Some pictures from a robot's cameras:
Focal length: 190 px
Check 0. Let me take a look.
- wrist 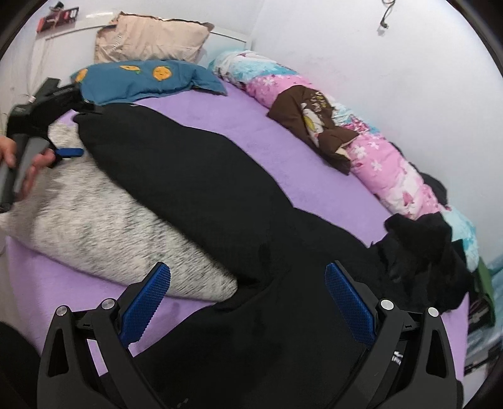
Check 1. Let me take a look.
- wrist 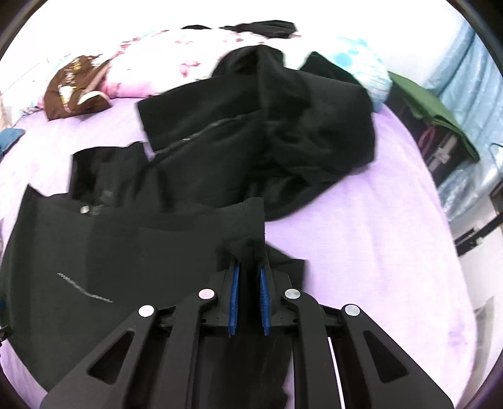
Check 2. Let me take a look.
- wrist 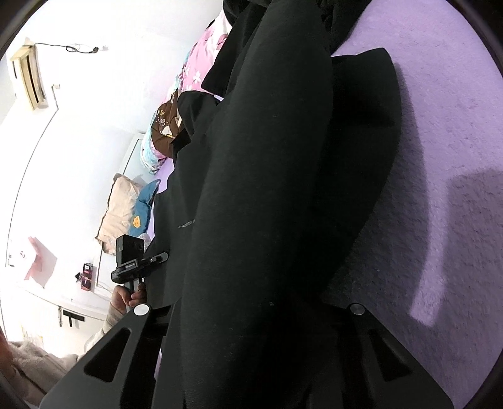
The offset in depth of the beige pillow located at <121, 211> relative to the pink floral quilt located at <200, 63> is 727mm.
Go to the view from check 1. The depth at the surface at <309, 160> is 331mm.
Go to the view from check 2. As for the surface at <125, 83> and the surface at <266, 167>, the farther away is the surface at <125, 83>.
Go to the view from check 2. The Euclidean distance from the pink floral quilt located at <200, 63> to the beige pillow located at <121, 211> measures 1225mm.
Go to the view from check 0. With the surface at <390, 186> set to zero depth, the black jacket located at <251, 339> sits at -416mm.
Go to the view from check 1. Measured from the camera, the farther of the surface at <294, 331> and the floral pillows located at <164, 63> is the floral pillows located at <164, 63>.
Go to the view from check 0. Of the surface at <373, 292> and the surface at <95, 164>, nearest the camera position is the surface at <95, 164>.
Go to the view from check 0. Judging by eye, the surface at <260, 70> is 842mm from the camera.
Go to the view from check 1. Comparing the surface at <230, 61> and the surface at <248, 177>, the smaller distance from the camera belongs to the surface at <248, 177>.
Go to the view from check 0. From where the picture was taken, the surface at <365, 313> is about 64mm away.
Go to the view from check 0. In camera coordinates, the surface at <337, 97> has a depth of 956mm.
